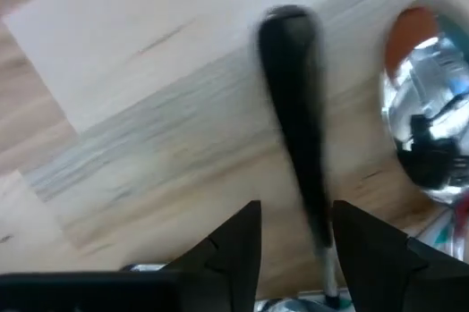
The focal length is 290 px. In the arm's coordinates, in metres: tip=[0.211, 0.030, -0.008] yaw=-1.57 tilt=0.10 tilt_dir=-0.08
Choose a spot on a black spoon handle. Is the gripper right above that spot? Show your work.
Black spoon handle: pixel (294, 153)
Going straight down, the gripper lands at: (297, 209)
Error right in the image: about -0.002 m
Error up in the image: about 0.023 m
Image right, in the arm's axes = (cos(yaw), sin(yaw)) = (cos(-1.57), sin(-1.57)) = (0.001, -1.000)
Image up, in the arm's axes = (-sin(yaw), cos(yaw)) = (1.000, 0.001)
Move = error right * image right + error up * image up = -0.002 * (0.001, -1.000) + 0.023 * (1.000, 0.001) = (0.023, 0.002) m
New position = tip + move = (0.211, 0.030) + (0.023, 0.002) = (0.234, 0.032) m
Distance to move = sqrt(0.023^2 + 0.002^2) = 0.023 m
Lined up (within 0.02 m)? 0.023 >= 0.02, so no
